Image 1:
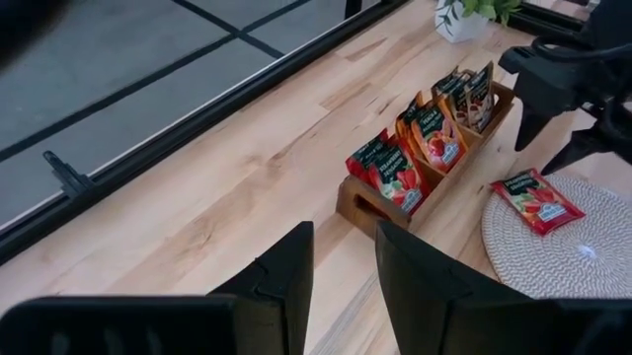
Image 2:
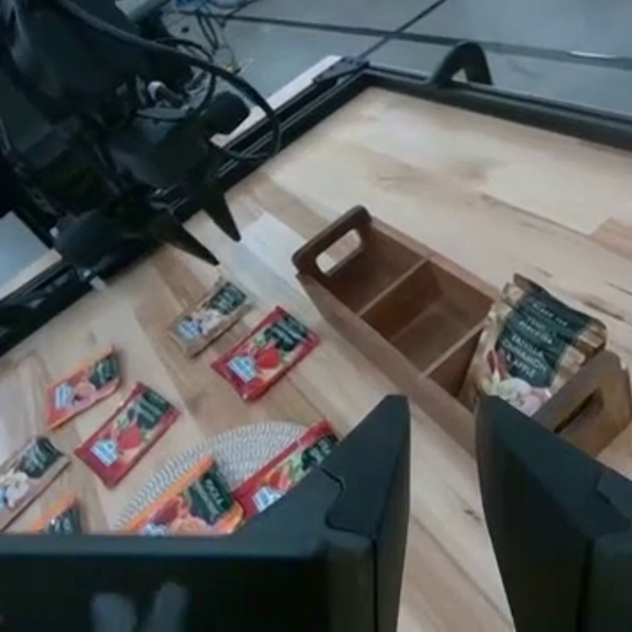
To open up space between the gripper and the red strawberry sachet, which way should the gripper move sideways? Right
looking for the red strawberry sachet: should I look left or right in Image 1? Right
